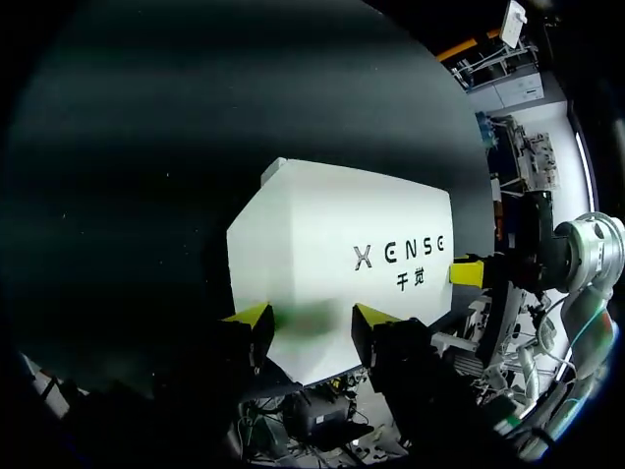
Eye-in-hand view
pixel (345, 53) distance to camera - 18.8 cm
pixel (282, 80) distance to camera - 15.0 cm
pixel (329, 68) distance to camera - 17.5 cm
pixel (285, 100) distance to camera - 15.2 cm
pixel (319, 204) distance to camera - 11.3 cm
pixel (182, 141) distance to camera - 11.5 cm
